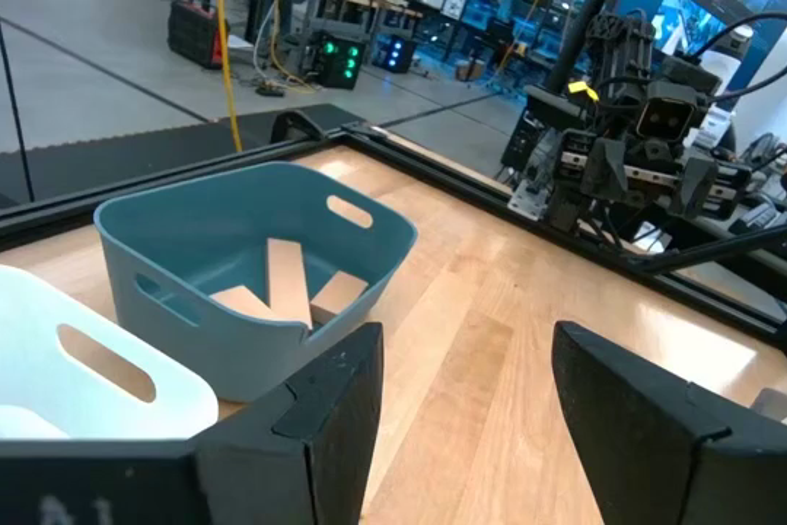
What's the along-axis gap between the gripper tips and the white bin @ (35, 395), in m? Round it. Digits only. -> 0.10
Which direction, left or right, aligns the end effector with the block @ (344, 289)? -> left
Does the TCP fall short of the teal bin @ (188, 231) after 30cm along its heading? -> No
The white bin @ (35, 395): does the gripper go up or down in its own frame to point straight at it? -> down
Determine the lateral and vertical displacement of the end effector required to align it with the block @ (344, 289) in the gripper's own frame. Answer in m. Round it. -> 0.08 left, 0.10 down
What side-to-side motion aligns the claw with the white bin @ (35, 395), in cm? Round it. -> 20 left
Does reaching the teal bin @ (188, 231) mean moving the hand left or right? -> left
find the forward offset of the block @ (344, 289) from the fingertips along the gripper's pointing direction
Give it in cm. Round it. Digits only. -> 27
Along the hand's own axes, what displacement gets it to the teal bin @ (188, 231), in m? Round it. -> 0.18 left, 0.04 down, 0.23 forward
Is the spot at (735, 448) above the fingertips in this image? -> No
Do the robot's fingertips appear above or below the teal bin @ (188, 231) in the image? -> Below
